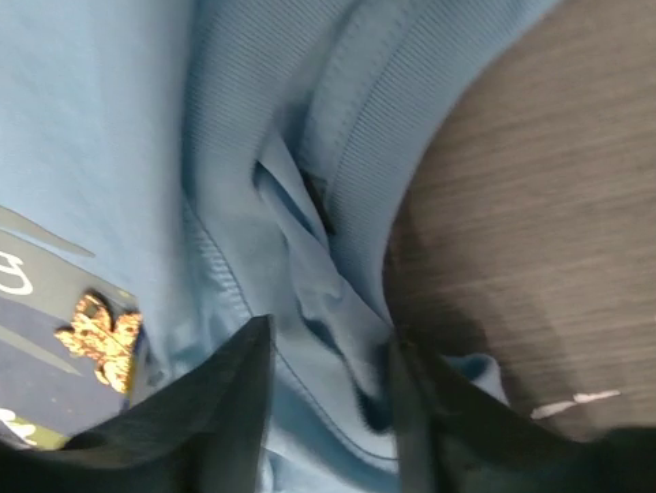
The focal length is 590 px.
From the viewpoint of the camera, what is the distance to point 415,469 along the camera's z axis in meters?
0.098

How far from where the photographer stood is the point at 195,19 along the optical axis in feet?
0.380

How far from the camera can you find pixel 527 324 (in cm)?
15.8

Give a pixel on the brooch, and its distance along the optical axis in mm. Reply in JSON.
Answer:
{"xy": [102, 335], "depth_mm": 191}

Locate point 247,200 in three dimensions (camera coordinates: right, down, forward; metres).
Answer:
(-0.018, -0.010, 0.133)

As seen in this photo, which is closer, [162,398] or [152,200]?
[162,398]

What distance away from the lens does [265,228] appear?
137mm

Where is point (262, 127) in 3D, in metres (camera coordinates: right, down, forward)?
(-0.014, -0.025, 0.125)

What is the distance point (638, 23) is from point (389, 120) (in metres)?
0.050

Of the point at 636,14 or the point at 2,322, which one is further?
the point at 2,322

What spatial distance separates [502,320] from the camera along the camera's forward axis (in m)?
0.159

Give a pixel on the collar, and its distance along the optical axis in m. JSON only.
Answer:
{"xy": [373, 100], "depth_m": 0.122}

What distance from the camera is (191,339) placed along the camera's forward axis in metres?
0.166

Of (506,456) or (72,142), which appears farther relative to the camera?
(72,142)

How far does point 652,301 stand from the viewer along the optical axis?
0.145 meters

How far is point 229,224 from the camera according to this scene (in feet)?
0.452

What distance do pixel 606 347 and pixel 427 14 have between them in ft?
0.333

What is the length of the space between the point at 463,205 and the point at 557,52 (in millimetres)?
40

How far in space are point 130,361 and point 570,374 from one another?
138 millimetres
